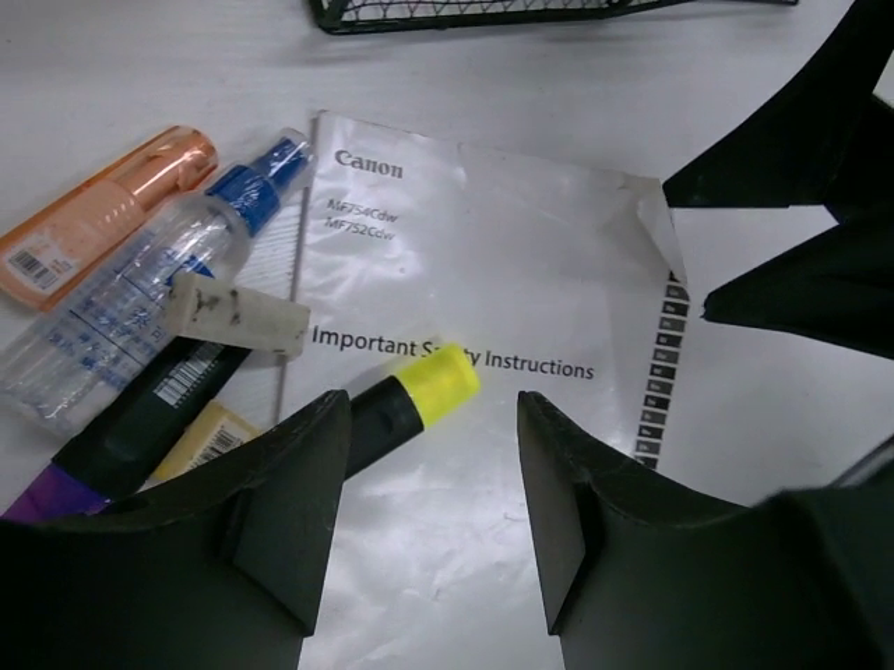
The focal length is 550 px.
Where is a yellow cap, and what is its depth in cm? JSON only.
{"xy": [421, 392], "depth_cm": 22.7}
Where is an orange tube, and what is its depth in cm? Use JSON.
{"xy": [98, 215], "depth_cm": 18.5}
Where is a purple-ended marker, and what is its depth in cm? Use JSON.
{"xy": [133, 426], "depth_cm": 18.2}
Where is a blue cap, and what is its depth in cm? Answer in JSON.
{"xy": [252, 194], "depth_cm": 19.9}
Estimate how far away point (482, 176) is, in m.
0.274
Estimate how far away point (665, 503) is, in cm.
7.1
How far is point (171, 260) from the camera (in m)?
0.181
